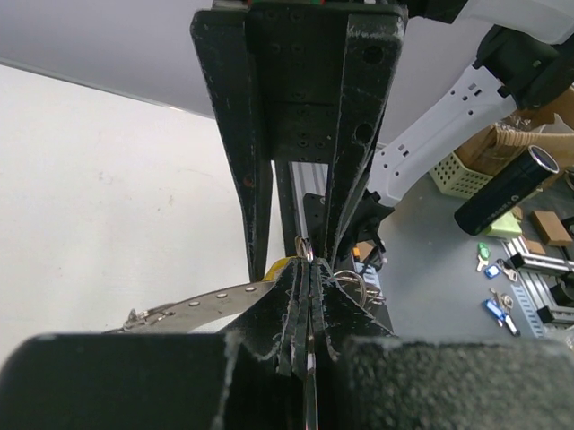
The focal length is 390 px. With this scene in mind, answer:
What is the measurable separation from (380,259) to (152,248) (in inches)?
14.00

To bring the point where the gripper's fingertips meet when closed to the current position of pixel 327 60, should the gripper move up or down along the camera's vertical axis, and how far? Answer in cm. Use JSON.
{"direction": "up", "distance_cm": 8.6}

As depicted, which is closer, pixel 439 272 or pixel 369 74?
pixel 369 74

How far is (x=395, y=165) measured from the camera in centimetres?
49.8

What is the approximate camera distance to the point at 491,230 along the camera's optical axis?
81.6 cm

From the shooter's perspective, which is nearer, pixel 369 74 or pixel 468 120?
pixel 369 74

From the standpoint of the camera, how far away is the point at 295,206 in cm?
65.4

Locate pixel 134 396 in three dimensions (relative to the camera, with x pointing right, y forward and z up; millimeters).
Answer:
(-12, 31, -14)

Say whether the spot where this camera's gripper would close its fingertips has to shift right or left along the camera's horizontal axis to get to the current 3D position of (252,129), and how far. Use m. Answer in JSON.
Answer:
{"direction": "left", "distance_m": 0.024}

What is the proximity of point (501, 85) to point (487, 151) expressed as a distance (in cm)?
35.4

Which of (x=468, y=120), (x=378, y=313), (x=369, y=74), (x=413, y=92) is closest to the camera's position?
(x=369, y=74)

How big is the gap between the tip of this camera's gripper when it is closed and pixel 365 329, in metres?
0.07

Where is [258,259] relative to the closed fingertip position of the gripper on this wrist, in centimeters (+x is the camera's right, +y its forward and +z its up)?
(-2.3, 4.5, -0.2)

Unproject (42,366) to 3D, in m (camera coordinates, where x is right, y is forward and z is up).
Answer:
(-0.020, 0.033, -0.013)

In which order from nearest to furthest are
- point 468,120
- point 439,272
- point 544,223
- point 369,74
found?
point 369,74 < point 468,120 < point 439,272 < point 544,223

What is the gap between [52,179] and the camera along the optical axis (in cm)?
51.3

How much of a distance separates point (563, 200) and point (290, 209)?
367.8cm

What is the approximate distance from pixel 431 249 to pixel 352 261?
8.07 inches

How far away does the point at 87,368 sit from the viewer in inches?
1.30

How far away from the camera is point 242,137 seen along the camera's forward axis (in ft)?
0.58

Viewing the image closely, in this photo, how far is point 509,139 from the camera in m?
0.70

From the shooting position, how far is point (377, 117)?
0.540ft

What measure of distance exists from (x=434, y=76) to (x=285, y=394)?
2.559 ft

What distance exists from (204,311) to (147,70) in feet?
1.82

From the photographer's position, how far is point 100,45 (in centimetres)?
60.8

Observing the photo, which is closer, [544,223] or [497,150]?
[497,150]

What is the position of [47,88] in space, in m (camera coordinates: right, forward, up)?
(-0.356, 0.602, 0.189)
